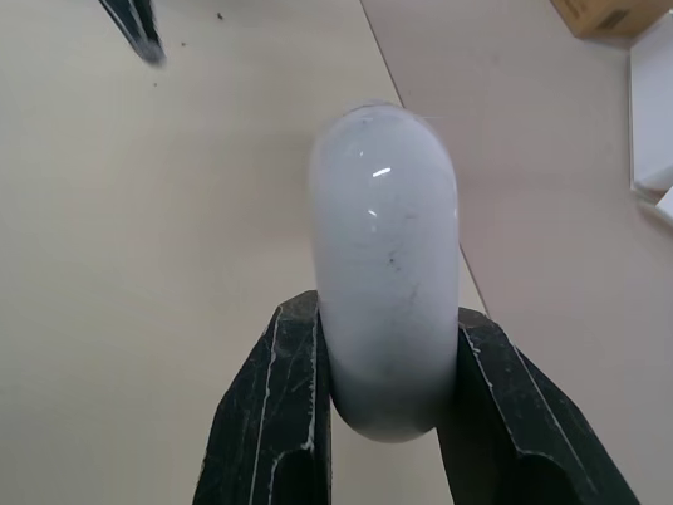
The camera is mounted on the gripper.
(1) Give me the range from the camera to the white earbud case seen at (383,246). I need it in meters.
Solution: 0.067
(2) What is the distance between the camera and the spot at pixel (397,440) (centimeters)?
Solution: 7.7
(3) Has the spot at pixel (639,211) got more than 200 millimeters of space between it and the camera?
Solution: yes
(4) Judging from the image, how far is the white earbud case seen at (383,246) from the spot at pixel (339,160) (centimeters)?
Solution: 1.4
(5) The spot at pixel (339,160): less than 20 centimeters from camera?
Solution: yes
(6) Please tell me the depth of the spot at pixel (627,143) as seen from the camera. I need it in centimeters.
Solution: 38.4
